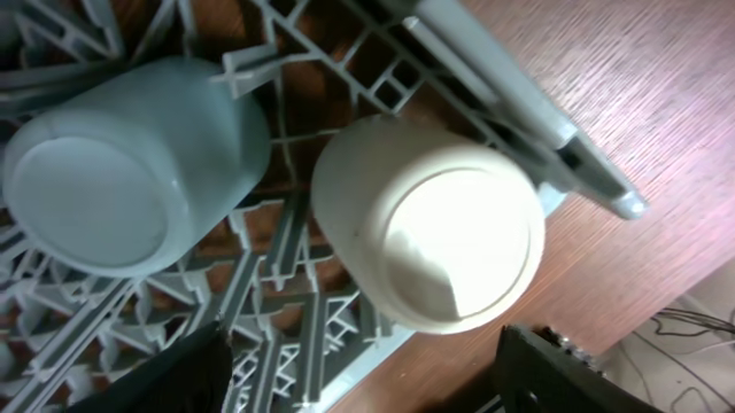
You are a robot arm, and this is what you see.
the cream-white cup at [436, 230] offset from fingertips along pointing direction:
0.9 inches
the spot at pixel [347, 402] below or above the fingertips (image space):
Below
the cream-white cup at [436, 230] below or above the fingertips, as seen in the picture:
Above
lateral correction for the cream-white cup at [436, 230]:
Right
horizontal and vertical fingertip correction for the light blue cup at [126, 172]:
Left 2.8 inches, then up 1.3 inches
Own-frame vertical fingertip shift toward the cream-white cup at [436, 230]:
Up
